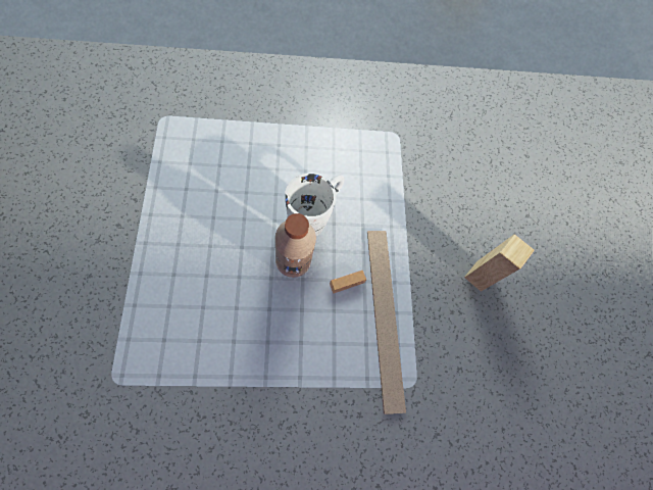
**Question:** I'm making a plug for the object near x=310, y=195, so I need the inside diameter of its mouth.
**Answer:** 6.5 cm

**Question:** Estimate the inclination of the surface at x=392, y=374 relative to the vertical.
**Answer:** 90°

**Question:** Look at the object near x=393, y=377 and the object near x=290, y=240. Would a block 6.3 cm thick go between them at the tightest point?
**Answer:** yes

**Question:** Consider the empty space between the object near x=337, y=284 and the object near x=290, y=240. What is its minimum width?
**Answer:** 3.8 cm

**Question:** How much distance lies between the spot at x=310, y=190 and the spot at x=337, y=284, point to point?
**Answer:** 14.7 cm

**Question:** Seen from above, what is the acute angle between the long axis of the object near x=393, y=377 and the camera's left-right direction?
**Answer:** 87°

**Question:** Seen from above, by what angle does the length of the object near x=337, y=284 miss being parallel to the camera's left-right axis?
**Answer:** 20°

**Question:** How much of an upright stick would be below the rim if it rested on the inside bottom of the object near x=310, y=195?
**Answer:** 8.2 cm

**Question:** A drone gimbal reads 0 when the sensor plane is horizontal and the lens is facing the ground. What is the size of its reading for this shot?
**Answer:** 22°

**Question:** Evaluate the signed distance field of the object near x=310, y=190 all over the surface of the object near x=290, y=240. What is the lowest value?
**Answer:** 0.6 cm

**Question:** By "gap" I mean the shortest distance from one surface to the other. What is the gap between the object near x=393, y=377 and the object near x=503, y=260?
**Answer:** 12.0 cm

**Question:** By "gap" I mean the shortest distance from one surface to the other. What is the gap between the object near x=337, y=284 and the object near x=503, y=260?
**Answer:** 16.1 cm

